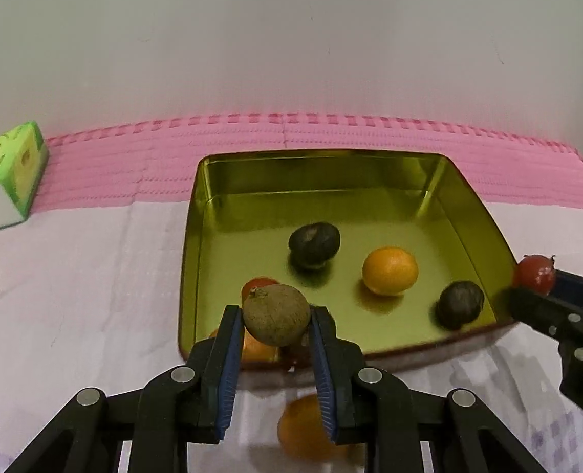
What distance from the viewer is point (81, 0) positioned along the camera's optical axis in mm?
234

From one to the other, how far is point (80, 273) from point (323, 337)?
22.8cm

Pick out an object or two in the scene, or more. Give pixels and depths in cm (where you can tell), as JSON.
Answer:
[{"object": "green tissue box", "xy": [2, 178]}, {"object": "gold-lined tin", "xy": [468, 214], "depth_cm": 25.7}, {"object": "brown longan", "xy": [276, 314], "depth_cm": 11.1}]

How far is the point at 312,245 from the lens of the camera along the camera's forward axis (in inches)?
8.96

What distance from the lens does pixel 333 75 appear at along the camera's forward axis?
360 millimetres

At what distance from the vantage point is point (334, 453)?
14.1 cm

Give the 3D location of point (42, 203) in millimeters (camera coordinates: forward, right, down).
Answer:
(277, -283, -37)

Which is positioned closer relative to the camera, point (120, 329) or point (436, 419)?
point (436, 419)

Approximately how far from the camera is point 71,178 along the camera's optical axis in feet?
1.003

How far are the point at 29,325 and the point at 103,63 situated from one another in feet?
1.045

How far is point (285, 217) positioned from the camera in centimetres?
27.9

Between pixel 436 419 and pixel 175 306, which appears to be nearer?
pixel 436 419

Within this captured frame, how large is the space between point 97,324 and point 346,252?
0.206 meters

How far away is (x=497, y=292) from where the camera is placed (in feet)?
0.718

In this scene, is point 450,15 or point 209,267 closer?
point 209,267

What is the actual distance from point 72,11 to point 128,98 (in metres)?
0.151

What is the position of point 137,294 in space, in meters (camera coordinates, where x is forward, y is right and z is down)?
(0.218, -0.117, 0.045)

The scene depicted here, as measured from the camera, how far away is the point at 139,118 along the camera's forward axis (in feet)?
1.214
